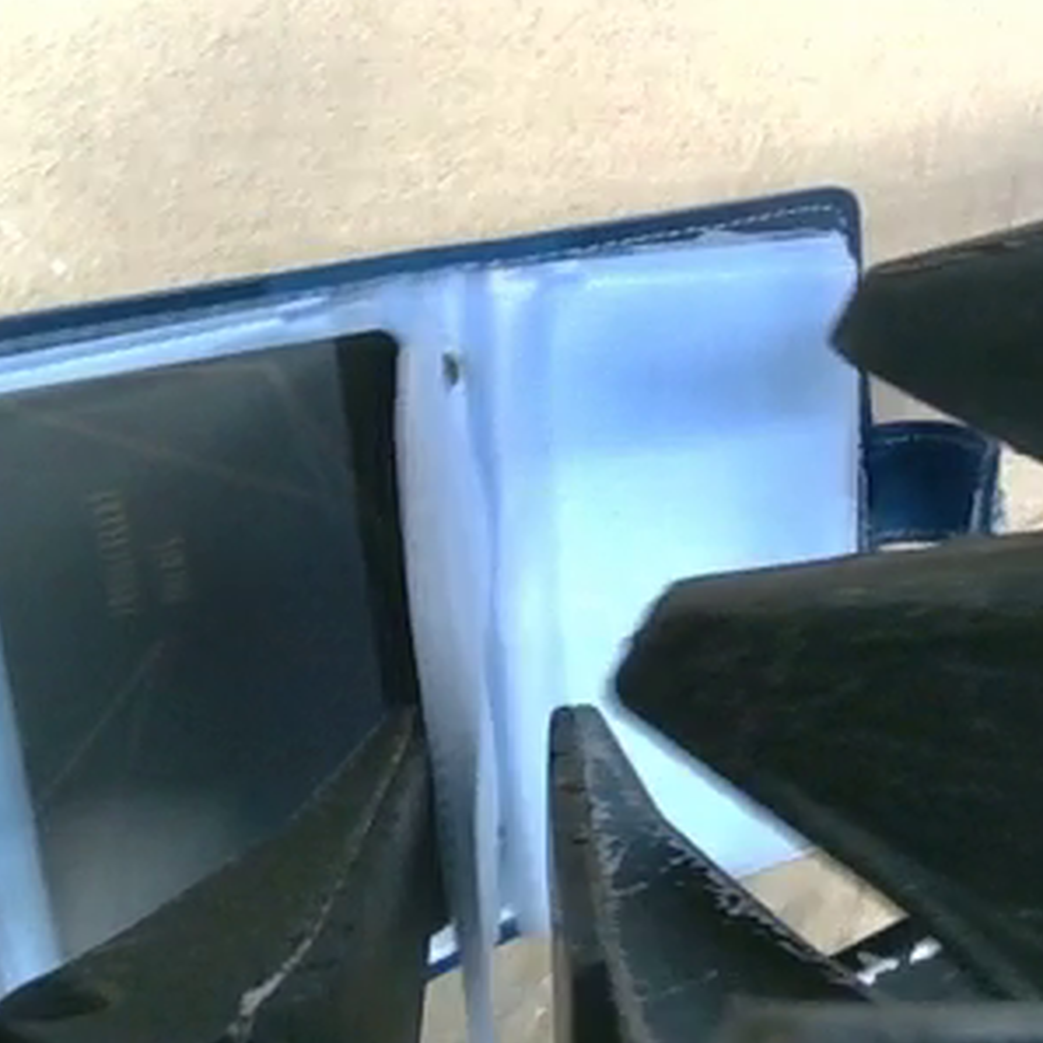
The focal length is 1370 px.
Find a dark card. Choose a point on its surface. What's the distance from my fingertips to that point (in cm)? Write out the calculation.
Where the fingertips would meet: at (491, 738), depth ≈ 14.8 cm
Dark card: at (194, 516), depth ≈ 16.5 cm
Forward = object depth - fingertip depth = 16.5 - 14.8 = 1.7 cm
Right of the fingertips ≈ -3.7 cm
Down from the fingertips ≈ -2.4 cm
Total distance = sqrt(forward^2 + right^2 + down^2) = sqrt(1.7^2 + (-3.7)^2 + (-2.4)^2) = 4.7 cm
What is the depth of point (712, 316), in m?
0.193
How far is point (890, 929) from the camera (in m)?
0.264
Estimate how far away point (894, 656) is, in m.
0.096
